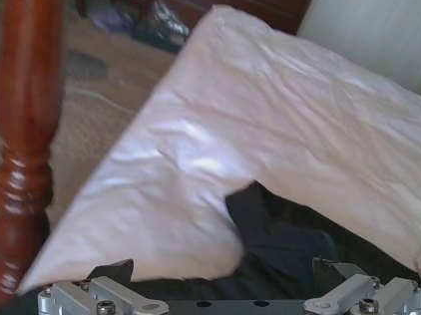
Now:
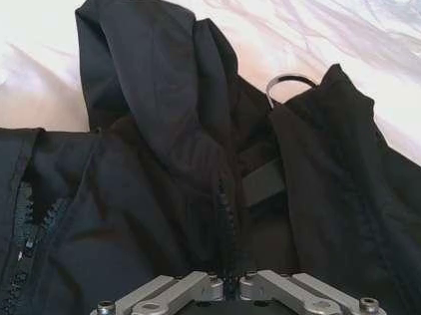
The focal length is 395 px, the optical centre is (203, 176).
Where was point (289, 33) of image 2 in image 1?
[377, 182]
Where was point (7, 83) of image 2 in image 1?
[212, 235]
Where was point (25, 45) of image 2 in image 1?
[213, 202]
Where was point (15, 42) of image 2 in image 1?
[207, 200]
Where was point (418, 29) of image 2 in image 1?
out of view
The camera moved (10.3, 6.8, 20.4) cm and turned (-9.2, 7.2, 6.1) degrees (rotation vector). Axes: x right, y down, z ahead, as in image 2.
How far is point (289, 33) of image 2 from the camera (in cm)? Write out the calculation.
Same point in image 1: (377, 182)
Lens distortion: small
Corrected for the turn = (377, 182) rotated by (9.2, -7.2, -6.1) degrees = (319, 104)
Parallax in y = 104 - 33 = 71 px
Pixels from centre = 104 - 176 = -72 px
Depth = (focal length × move down - pixels from centre × move ahead) / parallax = (395 × 6.8 - (-72) × 20.4) / 71 = (2686 - (-1468.8)) / 71 = 4154.8 / 71 = 58.5 cm
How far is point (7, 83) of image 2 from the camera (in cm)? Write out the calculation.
Same point in image 1: (212, 235)
Lens distortion: small
Corrected for the turn = (212, 235) rotated by (9.2, -7.2, -6.1) degrees = (165, 173)
Parallax in x = 165 - 7 = 158 px
Pixels from centre = 165 - 203 = -38 px
Depth = (focal length × move right - pixels from centre × move ahead) / parallax = (395 × 10.3 - (-38) × 20.4) / 158 = (4068.5 - (-775.2)) / 158 = 4843.7 / 158 = 30.7 cm
